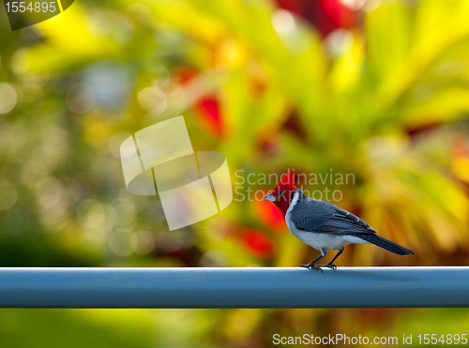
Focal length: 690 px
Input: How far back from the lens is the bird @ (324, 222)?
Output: 76.4 cm
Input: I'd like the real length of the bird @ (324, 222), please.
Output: 17.5 cm
